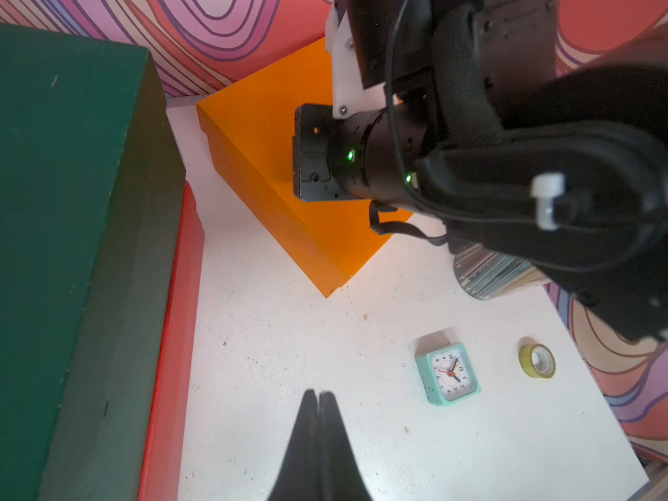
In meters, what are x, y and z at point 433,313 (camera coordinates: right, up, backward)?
(0.142, -0.085, -0.423)

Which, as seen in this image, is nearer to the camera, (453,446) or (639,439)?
(453,446)

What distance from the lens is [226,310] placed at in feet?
1.142

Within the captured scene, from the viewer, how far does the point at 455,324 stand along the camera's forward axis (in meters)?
0.425

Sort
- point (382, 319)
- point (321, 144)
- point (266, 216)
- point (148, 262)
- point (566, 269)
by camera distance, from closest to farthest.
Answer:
point (566, 269), point (148, 262), point (321, 144), point (266, 216), point (382, 319)

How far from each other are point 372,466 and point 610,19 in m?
0.602

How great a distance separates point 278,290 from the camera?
1.227ft

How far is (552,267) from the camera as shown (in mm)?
103

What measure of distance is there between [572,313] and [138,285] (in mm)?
634

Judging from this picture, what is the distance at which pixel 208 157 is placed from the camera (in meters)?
0.412

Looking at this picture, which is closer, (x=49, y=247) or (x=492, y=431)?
(x=49, y=247)

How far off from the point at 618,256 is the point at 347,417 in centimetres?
32.7

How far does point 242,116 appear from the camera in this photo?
0.319m

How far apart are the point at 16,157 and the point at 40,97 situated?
37 mm

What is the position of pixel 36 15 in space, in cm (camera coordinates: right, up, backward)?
(-35.1, 26.0, -30.5)

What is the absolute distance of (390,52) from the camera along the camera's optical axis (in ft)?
0.407

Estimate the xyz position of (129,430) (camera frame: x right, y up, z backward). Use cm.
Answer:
(-12.5, -10.3, -16.5)

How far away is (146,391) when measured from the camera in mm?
190

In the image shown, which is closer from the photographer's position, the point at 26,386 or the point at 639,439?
the point at 26,386

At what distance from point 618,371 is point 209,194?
26.46 inches

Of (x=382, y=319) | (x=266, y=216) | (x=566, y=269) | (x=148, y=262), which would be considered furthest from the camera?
(x=382, y=319)

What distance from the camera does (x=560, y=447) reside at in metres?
0.404

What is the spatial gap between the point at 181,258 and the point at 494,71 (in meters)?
0.257
